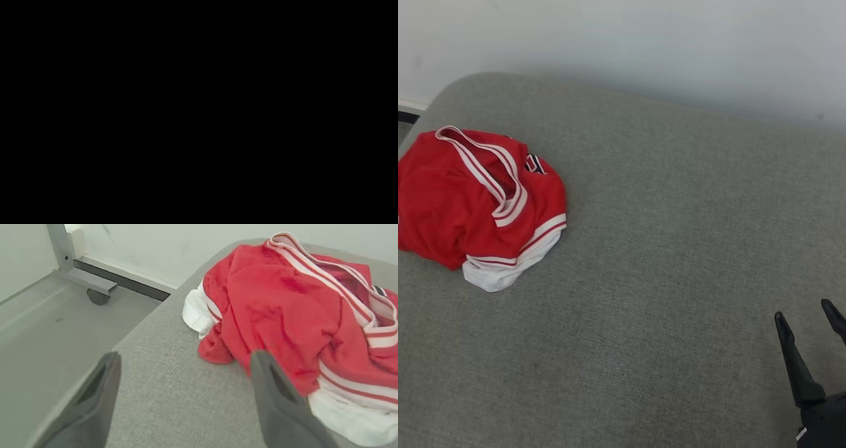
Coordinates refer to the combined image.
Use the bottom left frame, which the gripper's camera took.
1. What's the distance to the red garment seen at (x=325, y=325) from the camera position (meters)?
0.255 meters
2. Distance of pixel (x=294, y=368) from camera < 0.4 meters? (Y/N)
Y
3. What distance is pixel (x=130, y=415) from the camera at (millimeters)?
261 millimeters
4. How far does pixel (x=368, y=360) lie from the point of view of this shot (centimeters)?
24.5 centimeters
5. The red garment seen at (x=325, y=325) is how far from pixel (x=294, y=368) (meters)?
0.042 meters
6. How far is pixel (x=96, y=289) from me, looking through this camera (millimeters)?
904 millimeters
